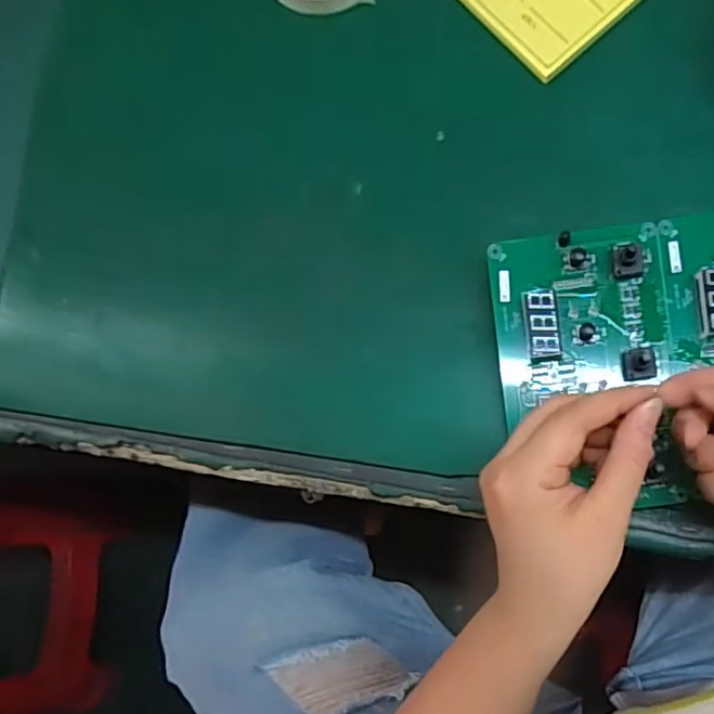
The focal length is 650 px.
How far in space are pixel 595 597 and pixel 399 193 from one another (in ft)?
0.963

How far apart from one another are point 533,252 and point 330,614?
0.950 feet

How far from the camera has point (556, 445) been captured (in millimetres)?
282

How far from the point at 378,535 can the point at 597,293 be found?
0.537 metres

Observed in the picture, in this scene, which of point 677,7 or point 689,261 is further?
point 677,7

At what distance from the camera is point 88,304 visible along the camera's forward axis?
1.576ft

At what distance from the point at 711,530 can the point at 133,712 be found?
4.008 feet

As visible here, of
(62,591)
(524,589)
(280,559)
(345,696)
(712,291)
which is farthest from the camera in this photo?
(62,591)

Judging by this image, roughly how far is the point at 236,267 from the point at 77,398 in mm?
132

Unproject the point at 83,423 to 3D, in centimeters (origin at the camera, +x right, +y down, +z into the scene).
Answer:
(-17.2, 4.8, 46.2)

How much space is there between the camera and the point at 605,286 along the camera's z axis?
0.380 metres

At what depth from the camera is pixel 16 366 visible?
1.586 ft

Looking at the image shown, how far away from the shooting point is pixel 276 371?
1.443 ft

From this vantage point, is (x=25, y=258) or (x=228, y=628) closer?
(x=228, y=628)

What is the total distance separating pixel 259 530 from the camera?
0.590 meters

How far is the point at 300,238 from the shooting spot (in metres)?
0.465

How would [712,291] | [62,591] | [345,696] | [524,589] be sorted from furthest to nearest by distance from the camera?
1. [62,591]
2. [345,696]
3. [712,291]
4. [524,589]

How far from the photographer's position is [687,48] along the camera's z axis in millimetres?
435

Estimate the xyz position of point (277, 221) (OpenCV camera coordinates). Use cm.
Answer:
(-4.7, -8.5, 47.3)

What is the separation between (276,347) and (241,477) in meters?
0.087

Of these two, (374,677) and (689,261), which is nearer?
(689,261)

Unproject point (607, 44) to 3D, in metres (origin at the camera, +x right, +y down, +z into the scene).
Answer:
(0.168, -0.203, 0.450)

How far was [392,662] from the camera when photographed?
1.470 ft
